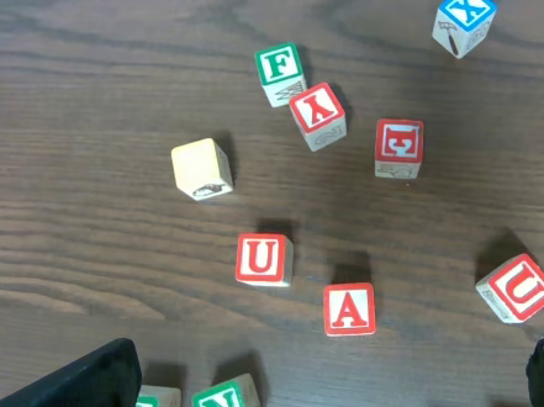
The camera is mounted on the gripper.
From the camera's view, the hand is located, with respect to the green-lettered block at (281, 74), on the right.
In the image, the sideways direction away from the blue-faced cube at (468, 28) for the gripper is left.
